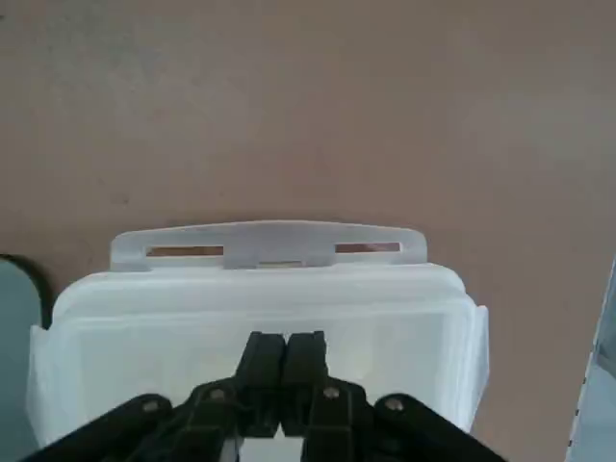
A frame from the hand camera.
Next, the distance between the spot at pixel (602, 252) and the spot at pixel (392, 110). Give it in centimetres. Around 27.2 cm, point to point.
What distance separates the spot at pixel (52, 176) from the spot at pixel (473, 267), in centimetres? Around 35.6 cm.
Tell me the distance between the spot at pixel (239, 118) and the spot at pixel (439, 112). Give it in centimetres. Estimated: 16.7 cm.
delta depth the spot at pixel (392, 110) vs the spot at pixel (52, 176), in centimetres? About 4.2 cm further away.
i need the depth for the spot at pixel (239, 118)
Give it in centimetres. Depth: 28.2 cm.
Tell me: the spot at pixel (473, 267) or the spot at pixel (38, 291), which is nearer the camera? The spot at pixel (38, 291), it seems.
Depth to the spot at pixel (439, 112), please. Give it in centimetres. Around 31.5 cm.
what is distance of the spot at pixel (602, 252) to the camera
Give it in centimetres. It's about 37.9 cm away.
